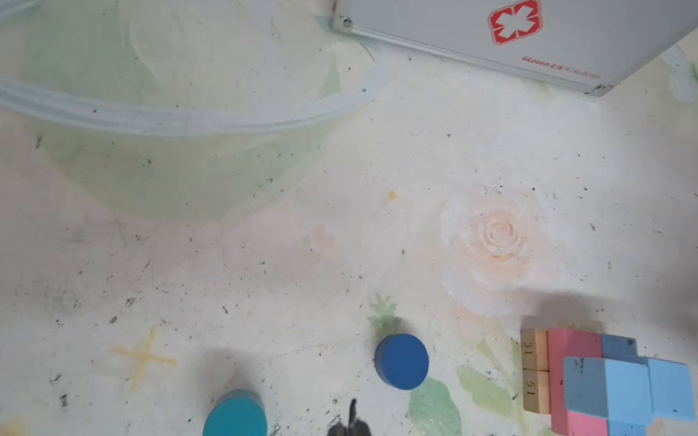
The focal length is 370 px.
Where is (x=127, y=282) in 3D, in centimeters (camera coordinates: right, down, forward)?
(-12.4, 3.4, 20.6)

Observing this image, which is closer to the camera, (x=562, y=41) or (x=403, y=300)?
(x=403, y=300)

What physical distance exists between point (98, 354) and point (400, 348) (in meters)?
0.165

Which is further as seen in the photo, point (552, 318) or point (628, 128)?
point (628, 128)

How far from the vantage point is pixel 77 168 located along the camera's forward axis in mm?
217

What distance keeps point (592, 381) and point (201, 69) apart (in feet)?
0.982

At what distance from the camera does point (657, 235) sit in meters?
0.312

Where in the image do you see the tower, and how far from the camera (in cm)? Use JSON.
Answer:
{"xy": [605, 387], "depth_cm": 19.2}

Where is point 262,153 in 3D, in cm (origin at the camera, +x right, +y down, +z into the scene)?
(-5.7, -3.9, 24.7)

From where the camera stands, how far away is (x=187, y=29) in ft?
0.852

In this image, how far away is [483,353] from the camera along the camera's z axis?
0.802 ft

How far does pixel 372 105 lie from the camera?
279 millimetres

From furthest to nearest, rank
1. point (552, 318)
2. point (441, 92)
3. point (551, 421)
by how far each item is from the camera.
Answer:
point (441, 92)
point (552, 318)
point (551, 421)

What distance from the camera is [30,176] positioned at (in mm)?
210

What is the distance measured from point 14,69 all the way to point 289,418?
0.253 meters

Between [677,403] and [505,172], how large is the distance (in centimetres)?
17.0

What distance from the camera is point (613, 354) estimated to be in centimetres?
23.4

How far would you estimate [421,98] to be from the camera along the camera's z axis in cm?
29.2

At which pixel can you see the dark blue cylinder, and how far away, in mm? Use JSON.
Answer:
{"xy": [400, 362], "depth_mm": 214}
